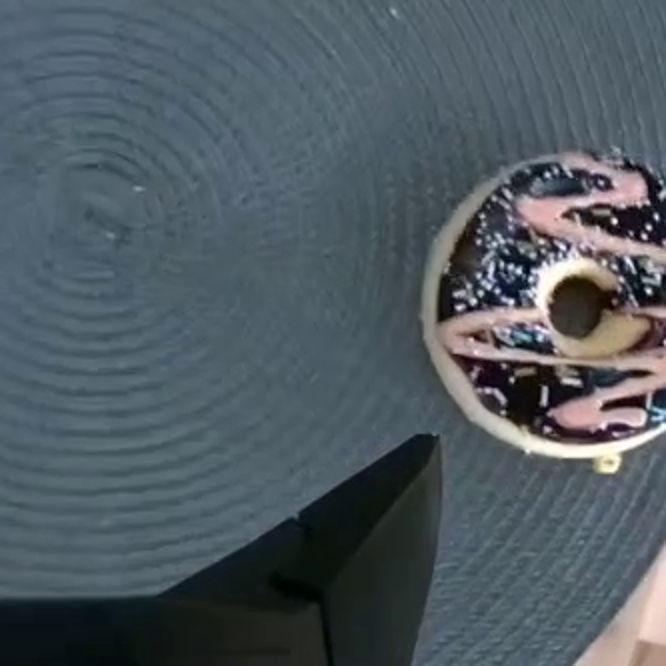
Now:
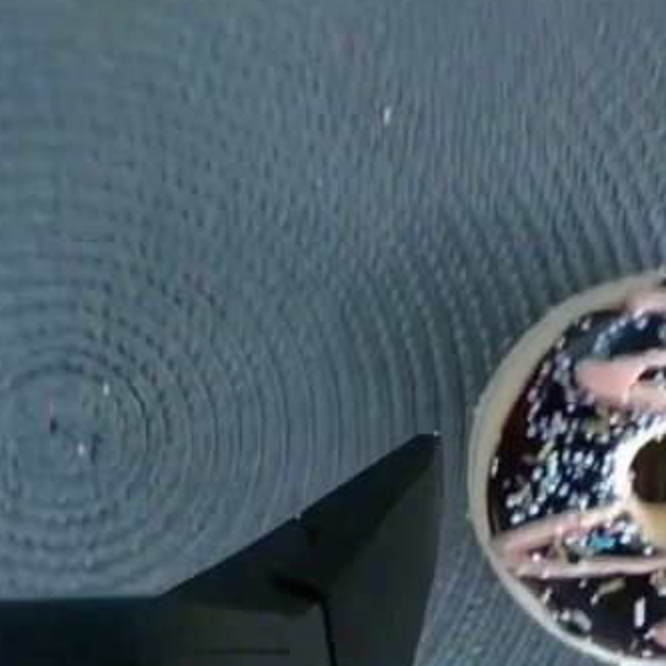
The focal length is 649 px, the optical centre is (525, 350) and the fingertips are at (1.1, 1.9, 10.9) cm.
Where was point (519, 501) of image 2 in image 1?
[462, 294]
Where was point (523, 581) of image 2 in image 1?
[456, 359]
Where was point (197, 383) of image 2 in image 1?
[213, 197]
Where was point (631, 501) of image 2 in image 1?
[547, 308]
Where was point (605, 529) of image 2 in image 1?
[525, 325]
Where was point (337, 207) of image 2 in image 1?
[345, 76]
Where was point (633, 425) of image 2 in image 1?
[554, 248]
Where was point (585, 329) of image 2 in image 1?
[527, 173]
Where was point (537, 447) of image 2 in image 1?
[481, 254]
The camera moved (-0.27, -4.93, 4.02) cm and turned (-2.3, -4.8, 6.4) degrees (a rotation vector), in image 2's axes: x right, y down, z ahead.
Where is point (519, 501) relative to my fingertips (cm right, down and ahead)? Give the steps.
In image 1: (462, 294)
Lens distortion: small
Corrected for the turn = (462, 294) rotated by (2.3, 4.8, -6.4) degrees = (509, 272)
Disparity in y = 272 − 501 = -229 px
Pixels from centre = 272 − 350 = -78 px
Depth = (focal length × move down − pixels from centre × move ahead) ÷ disparity = (649 × (-4.93) − (-78) × 4.02) ÷ (-229) = (-3199.57 − (-313.56)) ÷ (-229) = -2886.01 ÷ (-229) = 12.6 cm
Right of the camera = (x − centre x) × depth ÷ focal length = (519 − 525) × 12.6 ÷ 649 = -0.1 cm
Down from the camera = (y − centre y) × depth ÷ focal length = (501 − 350) × 12.6 ÷ 649 = 2.9 cm
Offset = (right, down, depth) − fingertips = (-0.1, 2.9, 12.6) − (1.1, 1.9, 10.9) = (-1.2, 1.0, 1.7) cm
Is that point where the fingertips would close? maybe
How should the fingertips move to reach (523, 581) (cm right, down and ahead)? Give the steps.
In image 1: (456, 359)
Lens distortion: small
Corrected for the turn = (456, 359) rotated by (2.3, 4.8, -6.4) degrees = (510, 338)
Disparity in y = 338 − 581 = -243 px
Pixels from centre = 338 − 350 = -12 px
Depth = (focal length × move down − pixels from centre × move ahead) ÷ disparity = (649 × (-4.93) − (-12) × 4.02) ÷ (-243) = (-3199.57 − (-48.24)) ÷ (-243) = -3151.33 ÷ (-243) = 13.0 cm
Right of the camera = (x − centre x) × depth ÷ focal length = (523 − 525) × 13.0 ÷ 649 = 0.0 cm
Down from the camera = (y − centre y) × depth ÷ focal length = (581 − 350) × 13.0 ÷ 649 = 4.6 cm
Offset = (right, down, depth) − fingertips = (0.0, 4.6, 13.0) − (1.1, 1.9, 10.9) = (-1.1, 2.7, 2.1) cm
Is that point where the fingertips would close? no
